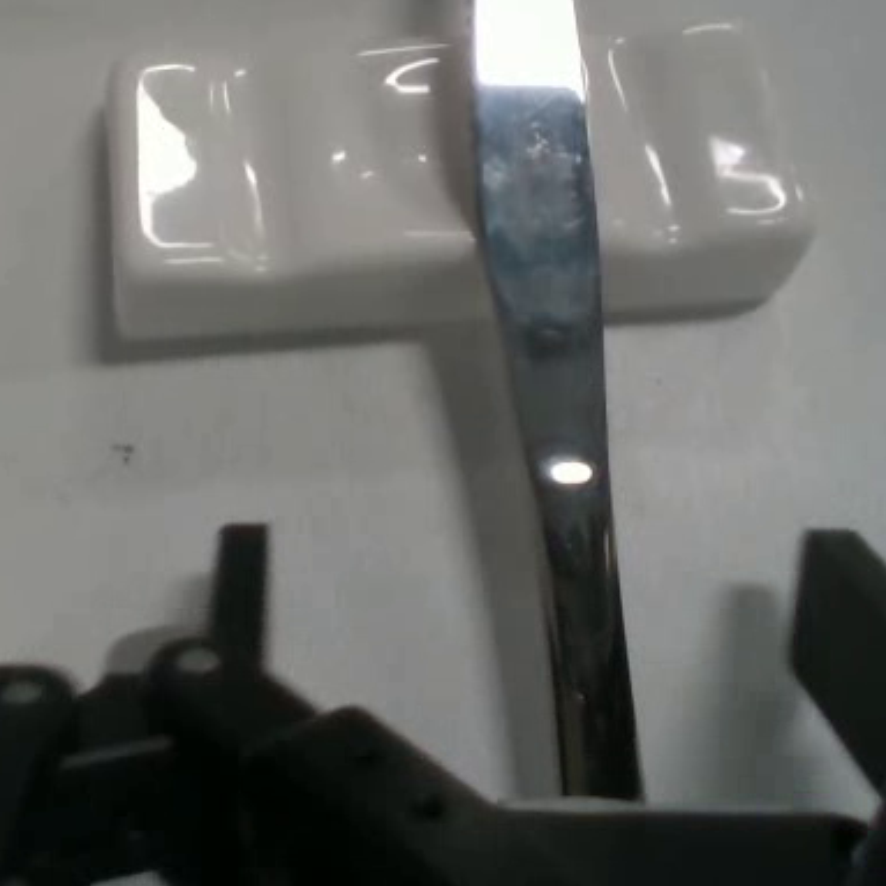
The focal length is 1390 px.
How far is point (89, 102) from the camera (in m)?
0.234
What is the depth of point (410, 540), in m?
0.211
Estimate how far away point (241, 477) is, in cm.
21.4
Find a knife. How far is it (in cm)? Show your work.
Pixel: (556, 325)
Opposite edges: (496, 303), (600, 294)
Size in pixels = √((600 − 496)² + (303 − 294)²) = 104 px
Actual size ≈ 1.5 cm
Distance = focal length × actual size / size in pixels = 1390 × 1.5 / 104 = 20.0 cm
